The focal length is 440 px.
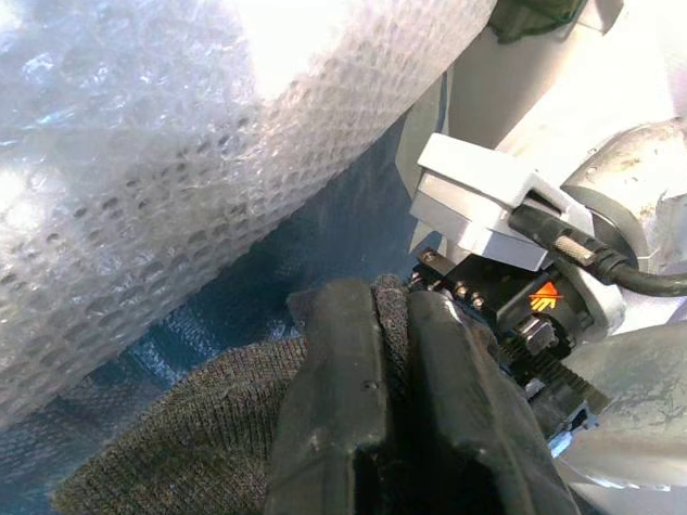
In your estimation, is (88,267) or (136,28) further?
(88,267)

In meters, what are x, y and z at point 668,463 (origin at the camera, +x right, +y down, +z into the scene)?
(0.192, 0.122, 0.261)

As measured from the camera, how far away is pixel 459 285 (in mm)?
142

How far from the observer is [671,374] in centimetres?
26.7

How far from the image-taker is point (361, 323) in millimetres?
72

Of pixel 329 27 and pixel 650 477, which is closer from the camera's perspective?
pixel 329 27

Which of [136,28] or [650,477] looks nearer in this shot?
[136,28]

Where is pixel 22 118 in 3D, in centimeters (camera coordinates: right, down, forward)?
(-6.1, -2.6, 8.5)

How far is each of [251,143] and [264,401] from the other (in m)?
0.087

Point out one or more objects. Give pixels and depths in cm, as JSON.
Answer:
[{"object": "sweater", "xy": [202, 442], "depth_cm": 8.7}]

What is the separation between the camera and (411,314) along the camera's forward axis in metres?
0.080

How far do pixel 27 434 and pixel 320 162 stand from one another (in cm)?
15.1

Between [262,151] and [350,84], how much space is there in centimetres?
4.4

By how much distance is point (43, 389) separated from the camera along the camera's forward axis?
0.471 feet

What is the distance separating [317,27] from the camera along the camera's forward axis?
0.133m

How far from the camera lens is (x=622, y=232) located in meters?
0.162

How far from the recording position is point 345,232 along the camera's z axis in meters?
0.291

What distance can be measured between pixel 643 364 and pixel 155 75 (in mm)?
323
